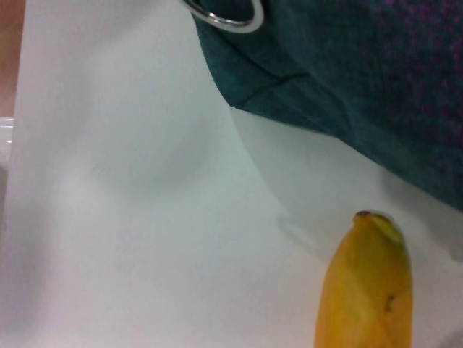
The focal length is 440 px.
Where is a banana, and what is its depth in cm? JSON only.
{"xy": [365, 309], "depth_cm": 18.0}
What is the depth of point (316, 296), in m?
0.20
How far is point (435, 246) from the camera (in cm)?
20.5
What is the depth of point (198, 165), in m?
0.21
